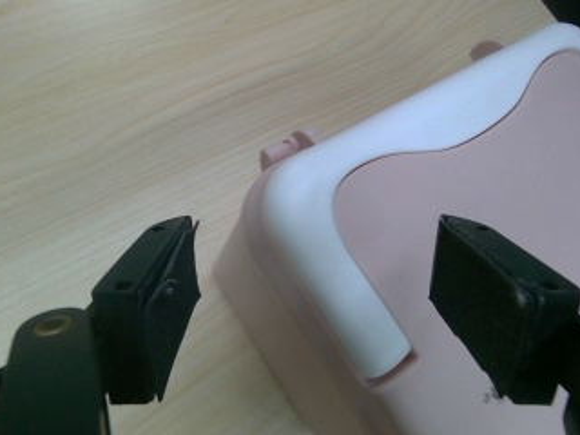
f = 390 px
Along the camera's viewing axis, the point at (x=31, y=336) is 6.1 cm out.
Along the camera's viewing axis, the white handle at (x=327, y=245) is 13.2 cm out.
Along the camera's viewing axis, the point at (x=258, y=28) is 34.0 cm out.
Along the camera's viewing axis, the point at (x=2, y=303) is 22.7 cm out.
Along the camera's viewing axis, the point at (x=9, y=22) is 27.4 cm out.
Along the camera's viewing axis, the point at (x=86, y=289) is 24.3 cm out.
